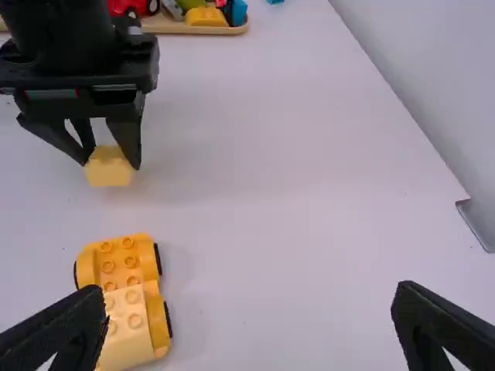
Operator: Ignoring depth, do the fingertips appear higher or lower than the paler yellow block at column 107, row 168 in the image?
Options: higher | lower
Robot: lower
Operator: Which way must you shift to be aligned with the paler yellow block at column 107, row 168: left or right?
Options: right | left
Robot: left
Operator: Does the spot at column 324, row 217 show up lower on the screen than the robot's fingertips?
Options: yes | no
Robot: no
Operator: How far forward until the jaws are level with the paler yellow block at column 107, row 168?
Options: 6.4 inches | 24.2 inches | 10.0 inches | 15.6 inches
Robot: 6.4 inches
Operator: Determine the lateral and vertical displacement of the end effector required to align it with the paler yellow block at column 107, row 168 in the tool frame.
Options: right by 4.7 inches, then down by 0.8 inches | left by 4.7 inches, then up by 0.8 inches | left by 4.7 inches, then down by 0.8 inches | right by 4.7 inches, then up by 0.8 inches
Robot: left by 4.7 inches, then down by 0.8 inches
